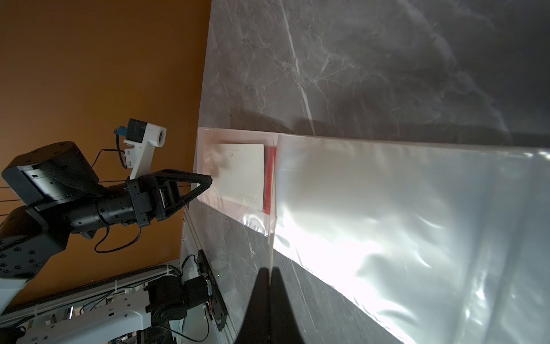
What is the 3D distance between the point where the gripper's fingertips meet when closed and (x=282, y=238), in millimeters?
162

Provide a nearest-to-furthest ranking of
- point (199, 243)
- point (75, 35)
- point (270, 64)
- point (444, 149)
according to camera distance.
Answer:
point (444, 149)
point (270, 64)
point (75, 35)
point (199, 243)

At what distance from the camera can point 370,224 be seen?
6.75 inches

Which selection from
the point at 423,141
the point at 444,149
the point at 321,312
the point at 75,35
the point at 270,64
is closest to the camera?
the point at 444,149

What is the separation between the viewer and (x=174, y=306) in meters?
0.444

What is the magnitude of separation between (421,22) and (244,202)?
0.289 m

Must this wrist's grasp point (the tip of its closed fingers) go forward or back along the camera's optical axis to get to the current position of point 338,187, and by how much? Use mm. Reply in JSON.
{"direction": "forward", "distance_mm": 98}

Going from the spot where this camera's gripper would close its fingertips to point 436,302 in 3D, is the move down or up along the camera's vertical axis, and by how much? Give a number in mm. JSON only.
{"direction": "down", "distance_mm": 40}

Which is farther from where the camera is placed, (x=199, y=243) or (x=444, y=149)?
(x=199, y=243)

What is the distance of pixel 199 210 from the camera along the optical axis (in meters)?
0.604

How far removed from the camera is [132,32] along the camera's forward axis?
18.15 inches

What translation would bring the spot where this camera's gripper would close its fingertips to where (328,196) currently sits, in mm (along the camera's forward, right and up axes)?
(106, 61, 23)

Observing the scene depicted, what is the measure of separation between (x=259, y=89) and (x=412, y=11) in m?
0.220

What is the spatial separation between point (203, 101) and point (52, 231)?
411 millimetres

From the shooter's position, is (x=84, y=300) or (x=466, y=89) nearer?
(x=466, y=89)

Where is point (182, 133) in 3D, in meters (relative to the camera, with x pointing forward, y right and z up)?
(0.615, -0.275, 0.103)

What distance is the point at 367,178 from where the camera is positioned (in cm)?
17.1

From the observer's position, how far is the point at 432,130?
0.487 feet

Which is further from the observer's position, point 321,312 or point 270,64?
point 270,64

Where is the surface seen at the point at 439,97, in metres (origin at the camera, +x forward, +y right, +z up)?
(0.145, 0.128, 0.050)

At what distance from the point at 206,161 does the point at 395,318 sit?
15.33 inches

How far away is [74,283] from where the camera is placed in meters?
0.647

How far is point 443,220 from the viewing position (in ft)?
0.442

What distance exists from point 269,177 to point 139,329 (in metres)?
0.432

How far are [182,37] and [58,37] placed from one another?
25.0 cm

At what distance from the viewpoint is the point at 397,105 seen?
16.7 cm

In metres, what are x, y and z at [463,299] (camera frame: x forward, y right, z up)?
(0.129, 0.130, -0.083)
